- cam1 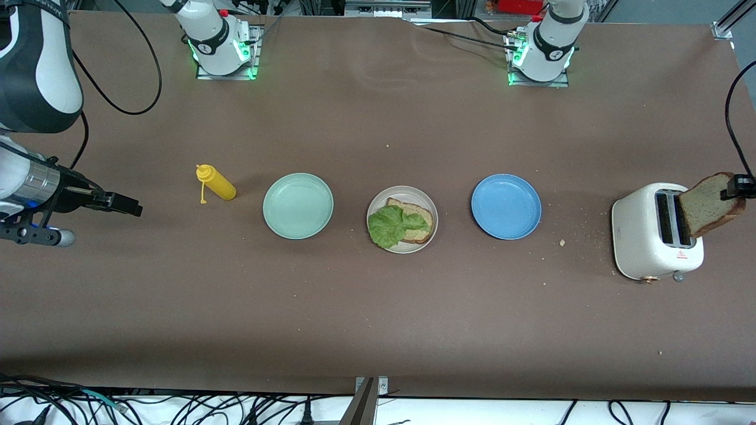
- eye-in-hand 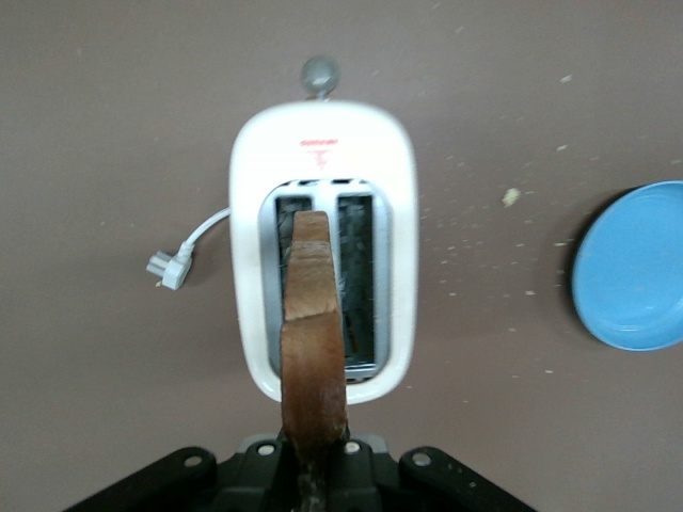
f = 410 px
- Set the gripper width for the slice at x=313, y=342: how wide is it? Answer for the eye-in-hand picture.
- Approx. 1.9 centimeters
